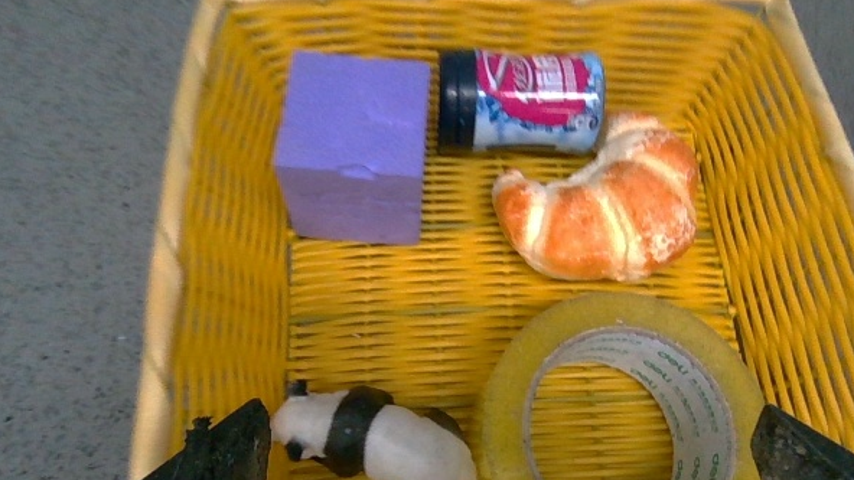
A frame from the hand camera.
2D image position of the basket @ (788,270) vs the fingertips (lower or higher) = Higher.
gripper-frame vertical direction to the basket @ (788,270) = Down.
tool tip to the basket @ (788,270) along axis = 6.3 in.
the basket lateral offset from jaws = Right 5.7 in.
